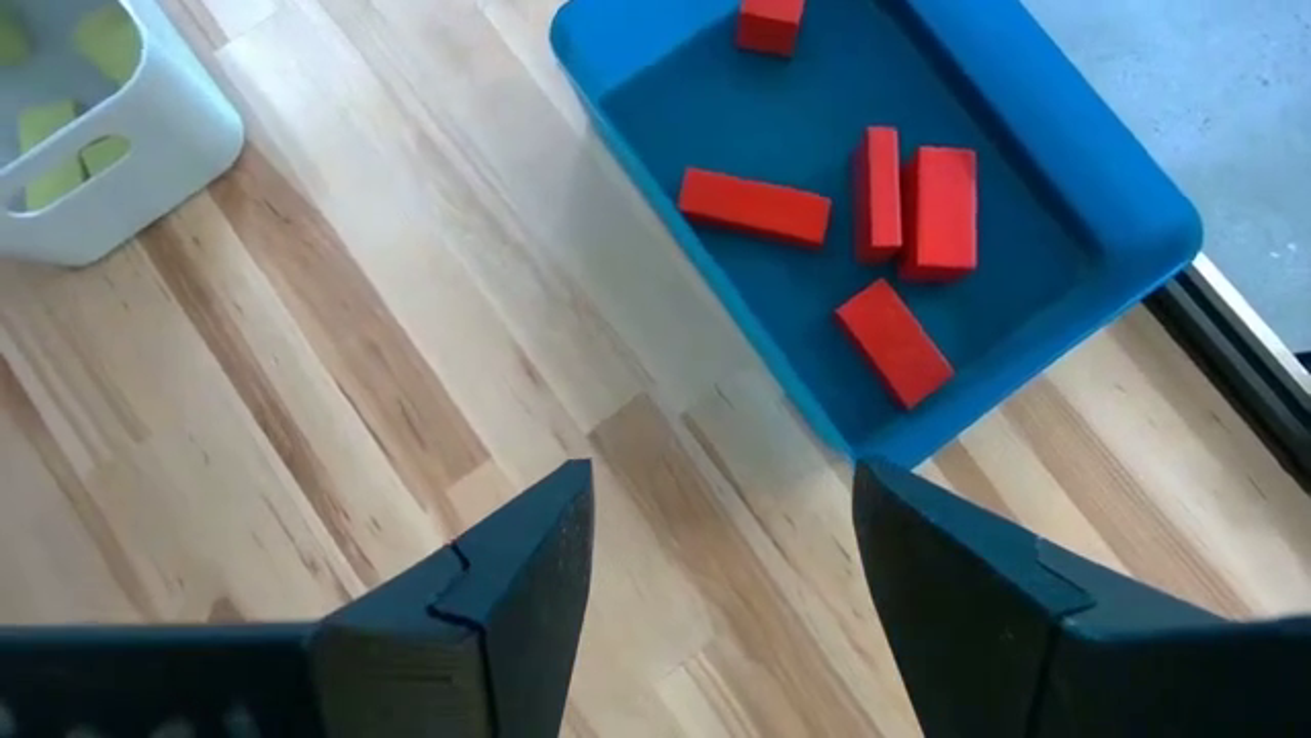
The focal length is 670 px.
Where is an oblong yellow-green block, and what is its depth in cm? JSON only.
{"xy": [33, 115], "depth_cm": 35.4}
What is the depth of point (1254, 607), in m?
0.329
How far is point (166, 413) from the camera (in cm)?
33.9
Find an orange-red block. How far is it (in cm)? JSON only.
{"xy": [939, 259], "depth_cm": 32.2}
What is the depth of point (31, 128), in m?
0.351
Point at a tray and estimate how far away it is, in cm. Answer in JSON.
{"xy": [949, 70], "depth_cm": 35.5}
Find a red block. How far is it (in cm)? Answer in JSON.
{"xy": [881, 324], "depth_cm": 32.8}
